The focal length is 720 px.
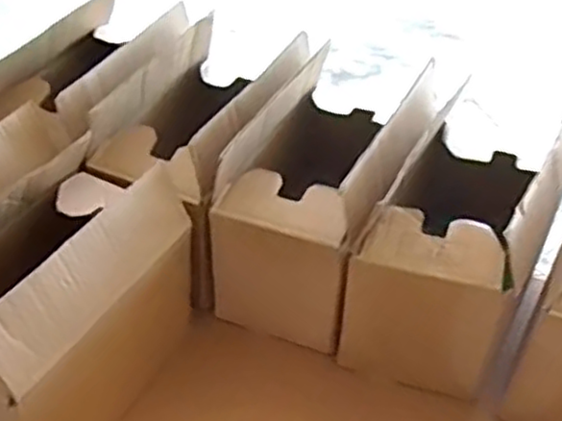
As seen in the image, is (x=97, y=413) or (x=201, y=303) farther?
(x=201, y=303)

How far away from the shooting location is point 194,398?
71.1cm

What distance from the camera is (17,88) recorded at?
738 mm

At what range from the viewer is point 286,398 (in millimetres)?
721

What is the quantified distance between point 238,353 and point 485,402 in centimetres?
24.5

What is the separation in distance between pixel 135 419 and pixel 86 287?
198 millimetres

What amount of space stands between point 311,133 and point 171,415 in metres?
0.314

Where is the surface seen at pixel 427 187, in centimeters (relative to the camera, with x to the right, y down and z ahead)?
(13.9, -2.1, 69.9)

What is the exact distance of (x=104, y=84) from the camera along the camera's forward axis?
0.685 meters

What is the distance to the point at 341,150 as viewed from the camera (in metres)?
0.701

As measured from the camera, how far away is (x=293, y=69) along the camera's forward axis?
0.701m

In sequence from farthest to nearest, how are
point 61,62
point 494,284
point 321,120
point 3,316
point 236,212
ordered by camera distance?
point 61,62 > point 321,120 > point 236,212 > point 494,284 > point 3,316

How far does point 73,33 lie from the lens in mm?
791

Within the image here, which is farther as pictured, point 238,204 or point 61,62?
point 61,62

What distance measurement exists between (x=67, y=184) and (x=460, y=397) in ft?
1.384

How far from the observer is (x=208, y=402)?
0.715 metres

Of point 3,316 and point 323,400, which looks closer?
point 3,316

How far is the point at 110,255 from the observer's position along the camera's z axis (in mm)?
556

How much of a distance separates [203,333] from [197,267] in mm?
75

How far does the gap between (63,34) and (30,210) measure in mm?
243

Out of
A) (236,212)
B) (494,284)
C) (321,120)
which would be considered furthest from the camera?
(321,120)

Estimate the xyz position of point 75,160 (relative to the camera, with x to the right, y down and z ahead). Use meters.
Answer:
(-0.187, -0.045, 0.641)

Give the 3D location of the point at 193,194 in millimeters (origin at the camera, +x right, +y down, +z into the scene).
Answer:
(-81, -15, 660)
